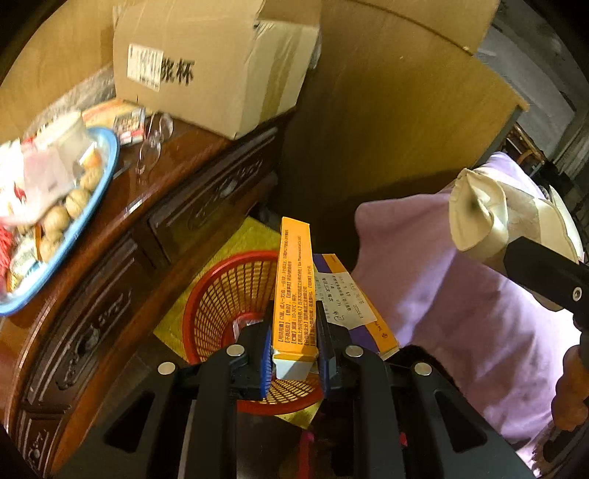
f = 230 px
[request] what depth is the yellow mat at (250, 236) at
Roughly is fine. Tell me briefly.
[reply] Roughly 534 millimeters from the viewpoint.
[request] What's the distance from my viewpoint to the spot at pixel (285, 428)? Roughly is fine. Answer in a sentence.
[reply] The spot at pixel (285, 428) sits about 421 millimeters away.
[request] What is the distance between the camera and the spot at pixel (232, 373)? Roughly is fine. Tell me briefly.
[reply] Approximately 70 millimeters.
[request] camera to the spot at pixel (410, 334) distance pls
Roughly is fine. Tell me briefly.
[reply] 233 millimeters, roughly.
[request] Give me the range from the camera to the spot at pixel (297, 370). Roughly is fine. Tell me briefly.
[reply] 98 millimeters, roughly.
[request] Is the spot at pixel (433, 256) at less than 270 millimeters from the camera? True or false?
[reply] true
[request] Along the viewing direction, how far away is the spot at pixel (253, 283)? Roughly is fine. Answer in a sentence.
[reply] I'd say 361 millimeters.
